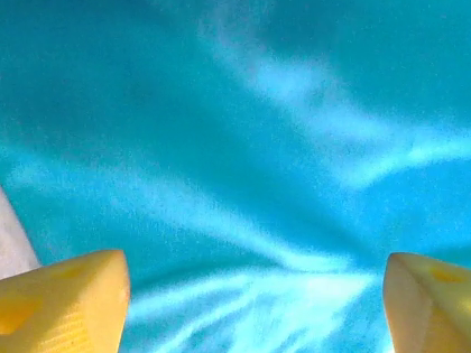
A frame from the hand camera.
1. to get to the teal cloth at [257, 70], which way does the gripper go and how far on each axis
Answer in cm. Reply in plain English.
It needs 0.0 centimetres right, 2.4 centimetres up and 5.8 centimetres forward.
